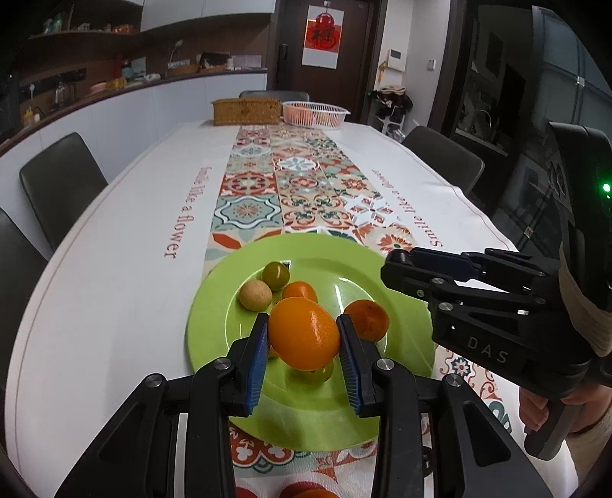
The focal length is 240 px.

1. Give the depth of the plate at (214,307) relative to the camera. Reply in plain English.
It's about 7.4 inches away.
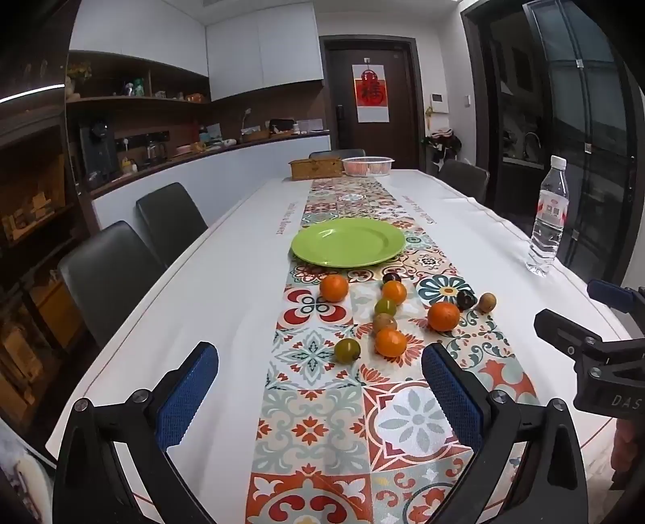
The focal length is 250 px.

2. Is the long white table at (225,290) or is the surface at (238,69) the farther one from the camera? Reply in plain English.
The surface at (238,69) is deeper.
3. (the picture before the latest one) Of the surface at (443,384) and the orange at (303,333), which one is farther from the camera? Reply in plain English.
The orange at (303,333) is farther.
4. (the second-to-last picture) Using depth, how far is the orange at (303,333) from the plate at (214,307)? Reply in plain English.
It comes to 4.6 inches.
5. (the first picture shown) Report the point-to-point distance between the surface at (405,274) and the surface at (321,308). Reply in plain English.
Around 2.5 inches, point to point.
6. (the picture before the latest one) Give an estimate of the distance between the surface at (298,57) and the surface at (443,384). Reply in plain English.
It's about 92.0 inches.
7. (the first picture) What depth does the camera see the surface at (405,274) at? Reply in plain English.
Its depth is about 5.4 inches.
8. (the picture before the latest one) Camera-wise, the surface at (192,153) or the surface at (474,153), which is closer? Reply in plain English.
That's the surface at (192,153).
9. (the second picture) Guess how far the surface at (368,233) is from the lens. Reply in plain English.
Roughly 20.1 inches from the viewpoint.
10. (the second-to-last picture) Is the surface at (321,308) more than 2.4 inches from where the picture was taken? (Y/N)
Y
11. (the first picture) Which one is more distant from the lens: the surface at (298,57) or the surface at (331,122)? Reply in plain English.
The surface at (298,57) is more distant.
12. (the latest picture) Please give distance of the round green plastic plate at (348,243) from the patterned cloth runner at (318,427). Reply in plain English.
14.1 inches
